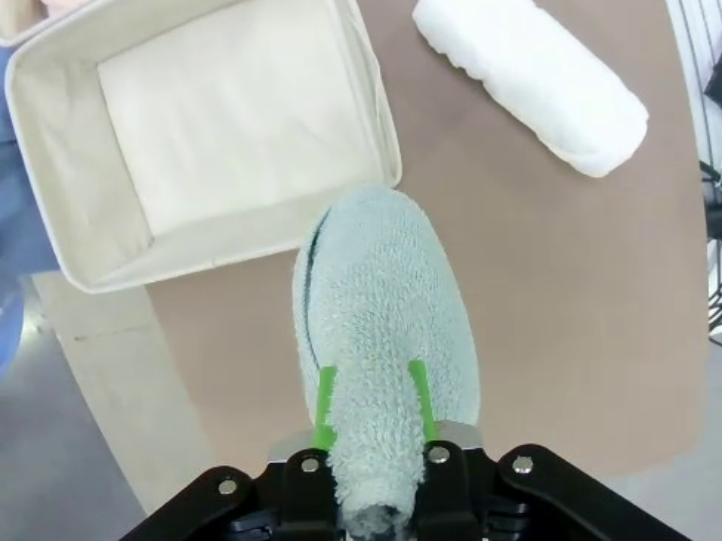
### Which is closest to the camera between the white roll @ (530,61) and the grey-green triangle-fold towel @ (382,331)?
The grey-green triangle-fold towel

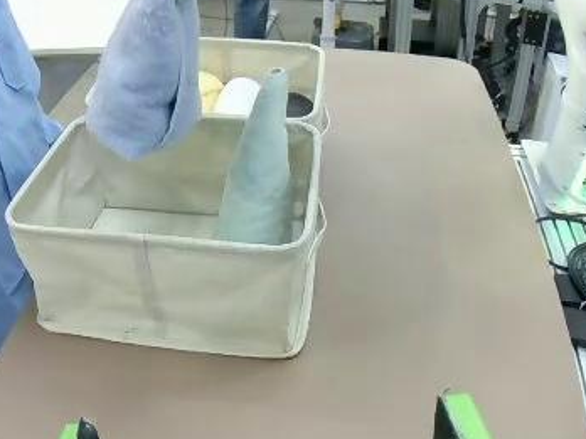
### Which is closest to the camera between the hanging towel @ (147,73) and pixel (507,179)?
The hanging towel @ (147,73)

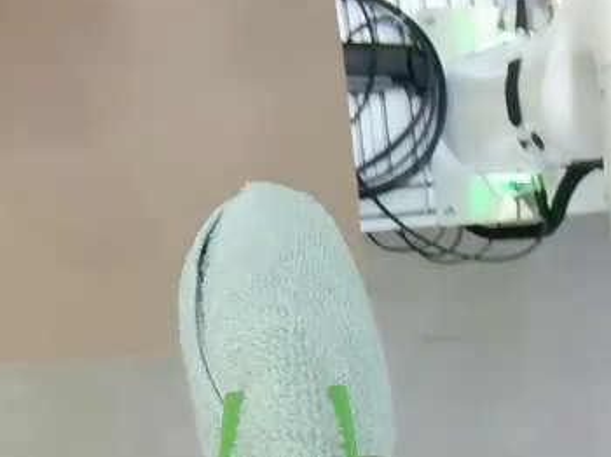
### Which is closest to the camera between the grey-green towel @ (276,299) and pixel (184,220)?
The grey-green towel @ (276,299)

